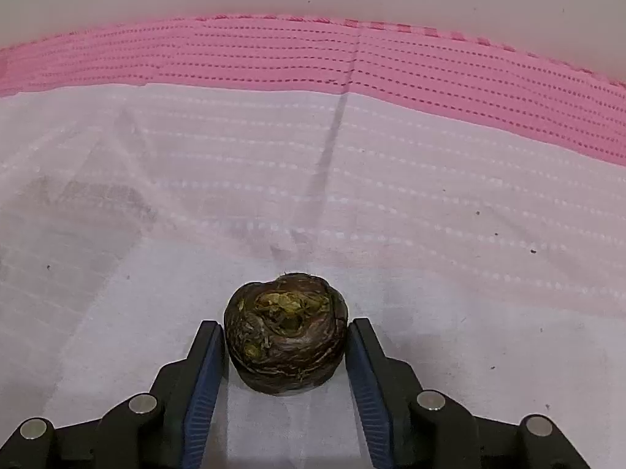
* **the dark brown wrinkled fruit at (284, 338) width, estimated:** 4 centimetres.
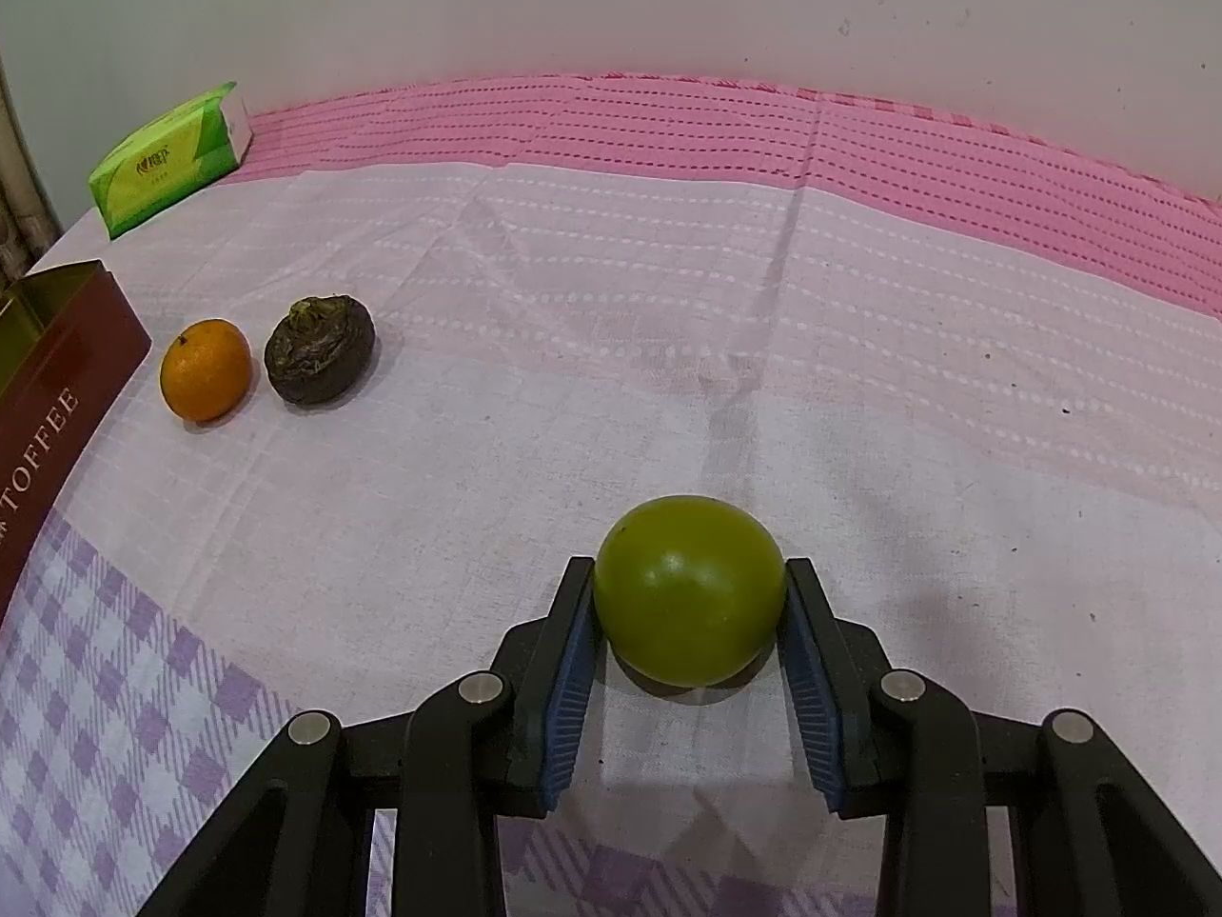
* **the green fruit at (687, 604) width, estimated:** 4 centimetres.
